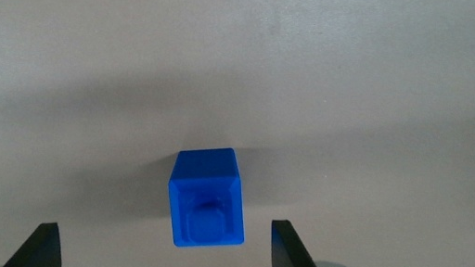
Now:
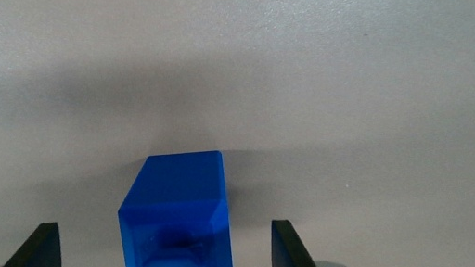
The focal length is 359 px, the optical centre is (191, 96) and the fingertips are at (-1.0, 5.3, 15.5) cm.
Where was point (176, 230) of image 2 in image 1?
[207, 194]
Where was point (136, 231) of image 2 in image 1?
[181, 195]
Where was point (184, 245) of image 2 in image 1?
[212, 204]
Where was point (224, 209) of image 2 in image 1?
[238, 183]
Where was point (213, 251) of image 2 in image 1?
[231, 210]
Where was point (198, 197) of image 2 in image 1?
[222, 175]
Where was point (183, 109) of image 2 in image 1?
[204, 117]
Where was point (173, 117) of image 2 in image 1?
[194, 121]
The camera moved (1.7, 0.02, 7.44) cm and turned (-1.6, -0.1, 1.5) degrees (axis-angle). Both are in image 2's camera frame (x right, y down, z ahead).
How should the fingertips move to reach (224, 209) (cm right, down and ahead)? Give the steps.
In image 1: (238, 183)
Lens distortion: small
With the camera's turn undone = (238, 183) rotated by (1.6, 0.1, -1.5) degrees = (240, 171)
Shift in y = 171 − 209 = -38 px
Pixels from centre = 171 − 96 = 75 px
Depth = (focal length × move down − pixels from centre × move ahead) ÷ shift = (359 × 0.02 − 75 × 7.44) ÷ (-38) = (7.18 − 558) ÷ (-38) = -550.82 ÷ (-38) = 14.5 cm
Right of the camera = (x − centre x) × depth ÷ focal length = (224 − 191) × 14.5 ÷ 359 = 1.3 cm
Down from the camera = (y − centre y) × depth ÷ focal length = (209 − 96) × 14.5 ÷ 359 = 4.6 cm
From the fingertips = (right, down, depth) − fingertips = (1.3, 4.6, 14.5) − (-1.0, 5.3, 15.5) = (2.3, -0.7, -1.0) cm
Would closing now pinch that exact spot? maybe
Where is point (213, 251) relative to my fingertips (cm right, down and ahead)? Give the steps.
In image 1: (231, 210)
Lens distortion: small
With the camera's turn undone = (231, 210) rotated by (1.6, 0.1, -1.5) degrees = (234, 198)
Shift in y = 198 − 251 = -53 px
Pixels from centre = 198 − 96 = 102 px
Depth = (focal length × move down − pixels from centre × move ahead) ÷ shift = (359 × 0.02 − 102 × 7.44) ÷ (-53) = (7.18 − 758.88) ÷ (-53) = -751.7 ÷ (-53) = 14.2 cm
Right of the camera = (x − centre x) × depth ÷ focal length = (213 − 191) × 14.2 ÷ 359 = 0.9 cm
Down from the camera = (y − centre y) × depth ÷ focal length = (251 − 96) × 14.2 ÷ 359 = 6.1 cm
From the fingertips = (right, down, depth) − fingertips = (0.9, 6.1, 14.2) − (-1.0, 5.3, 15.5) = (1.9, 0.8, -1.3) cm
Would closing now pinch that exact spot? yes
